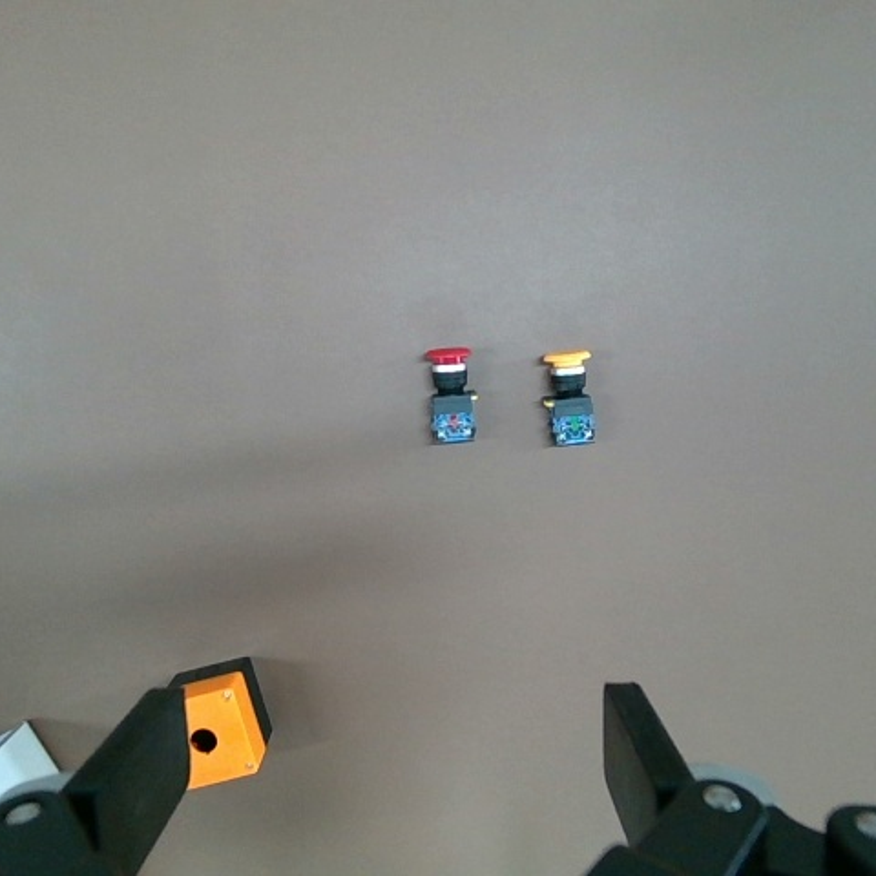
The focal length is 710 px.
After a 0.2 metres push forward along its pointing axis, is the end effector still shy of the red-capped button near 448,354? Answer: Yes
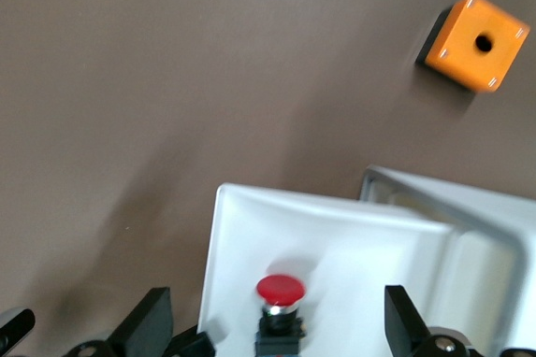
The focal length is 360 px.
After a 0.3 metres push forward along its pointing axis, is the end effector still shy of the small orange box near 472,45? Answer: No
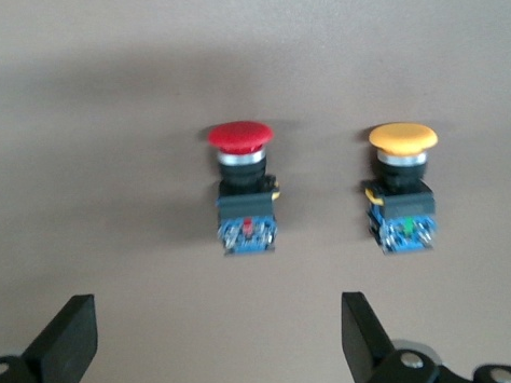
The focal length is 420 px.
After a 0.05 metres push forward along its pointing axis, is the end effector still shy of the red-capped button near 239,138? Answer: Yes
